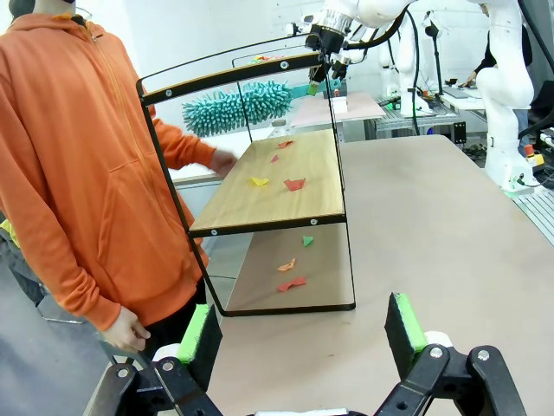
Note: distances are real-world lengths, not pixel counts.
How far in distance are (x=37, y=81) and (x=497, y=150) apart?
1195 mm

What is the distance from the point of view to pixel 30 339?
5.336 ft

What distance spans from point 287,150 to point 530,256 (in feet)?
1.66

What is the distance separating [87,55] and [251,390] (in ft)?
2.12

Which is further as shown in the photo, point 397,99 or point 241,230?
point 397,99

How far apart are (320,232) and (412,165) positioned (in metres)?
0.40

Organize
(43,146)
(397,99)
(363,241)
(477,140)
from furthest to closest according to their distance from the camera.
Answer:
(477,140) > (397,99) > (363,241) > (43,146)

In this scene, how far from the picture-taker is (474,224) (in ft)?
1.76

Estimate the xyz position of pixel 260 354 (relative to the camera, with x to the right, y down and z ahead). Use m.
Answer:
(-0.023, 0.190, 0.394)

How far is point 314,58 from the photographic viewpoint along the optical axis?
277 mm

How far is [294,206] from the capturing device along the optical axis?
0.40 meters

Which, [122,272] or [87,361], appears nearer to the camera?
[122,272]

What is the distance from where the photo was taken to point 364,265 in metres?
0.51

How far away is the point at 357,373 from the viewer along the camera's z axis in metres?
0.34

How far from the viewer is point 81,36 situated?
0.47 metres

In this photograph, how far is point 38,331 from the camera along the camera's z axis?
1701 mm

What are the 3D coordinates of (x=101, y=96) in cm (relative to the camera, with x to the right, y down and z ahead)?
(-33.9, -22.4, 51.1)

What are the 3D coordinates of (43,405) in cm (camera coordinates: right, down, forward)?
(-130.1, 107.0, 114.1)

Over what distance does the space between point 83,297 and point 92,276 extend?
2.30 inches

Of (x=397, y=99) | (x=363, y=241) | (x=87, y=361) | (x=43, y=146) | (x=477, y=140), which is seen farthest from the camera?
(x=477, y=140)

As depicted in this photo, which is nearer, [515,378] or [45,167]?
[515,378]

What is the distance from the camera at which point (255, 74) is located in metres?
0.29

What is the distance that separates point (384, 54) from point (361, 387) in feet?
8.61
